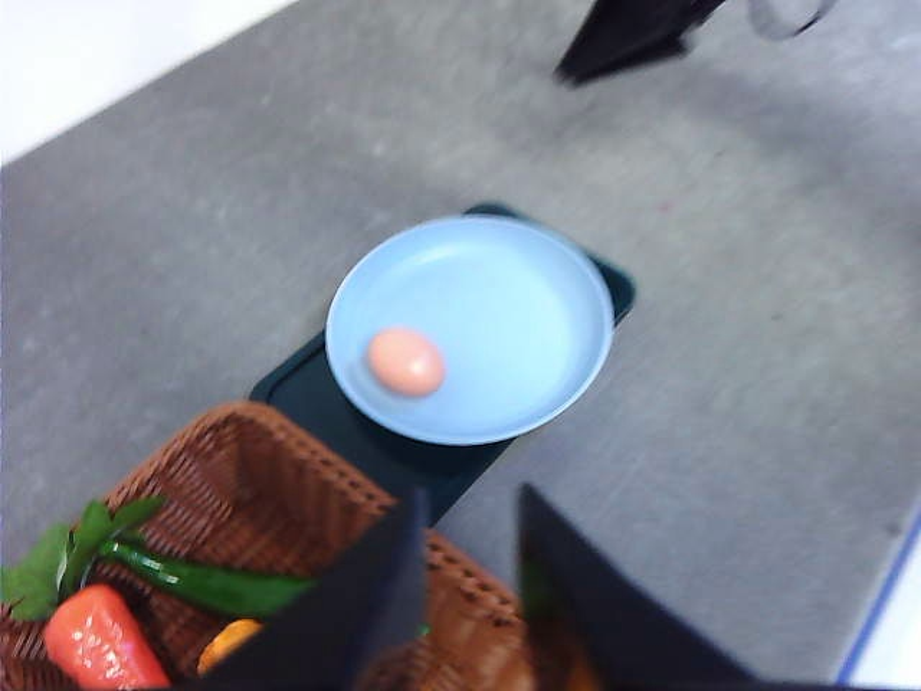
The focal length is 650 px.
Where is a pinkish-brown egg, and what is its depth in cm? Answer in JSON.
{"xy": [407, 363], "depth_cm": 43.7}
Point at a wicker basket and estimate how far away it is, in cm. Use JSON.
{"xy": [264, 500], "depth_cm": 41.2}
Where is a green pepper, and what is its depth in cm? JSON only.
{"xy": [225, 590], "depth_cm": 35.1}
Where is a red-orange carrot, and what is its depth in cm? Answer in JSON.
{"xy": [94, 639], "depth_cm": 31.5}
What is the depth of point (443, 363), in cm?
47.1
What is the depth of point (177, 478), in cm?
38.0
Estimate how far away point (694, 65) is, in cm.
69.2
